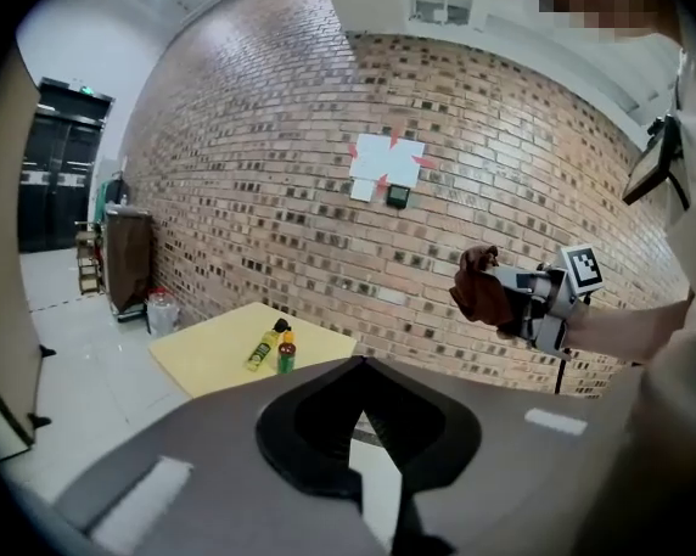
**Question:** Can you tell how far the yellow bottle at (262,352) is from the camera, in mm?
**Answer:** 516

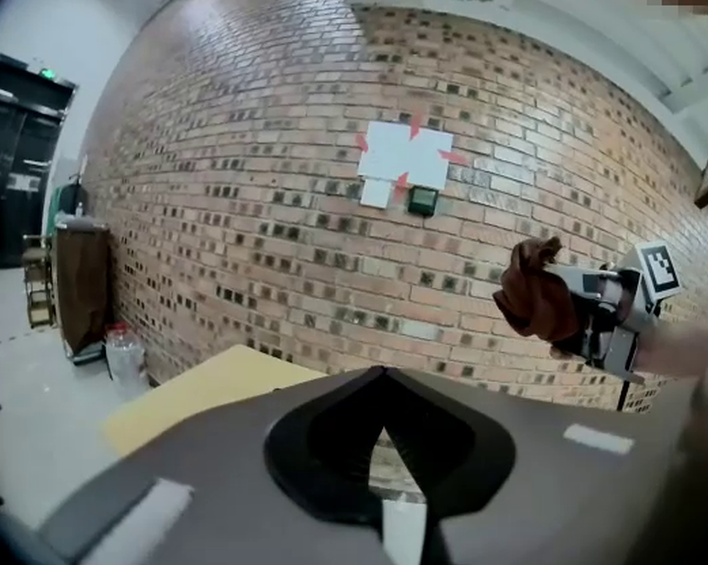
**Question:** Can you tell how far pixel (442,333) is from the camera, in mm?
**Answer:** 656

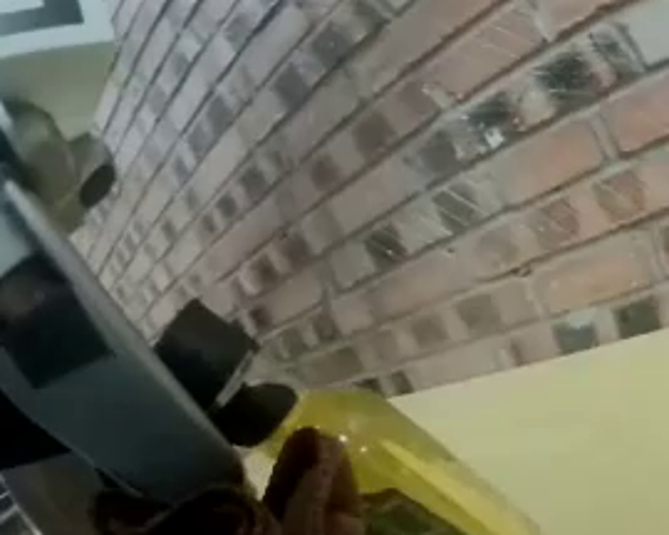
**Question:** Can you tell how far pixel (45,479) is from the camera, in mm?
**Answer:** 1193

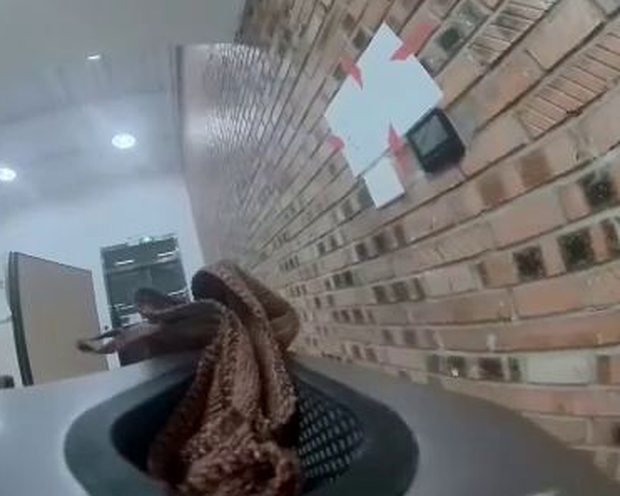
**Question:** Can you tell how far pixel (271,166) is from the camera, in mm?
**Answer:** 1091

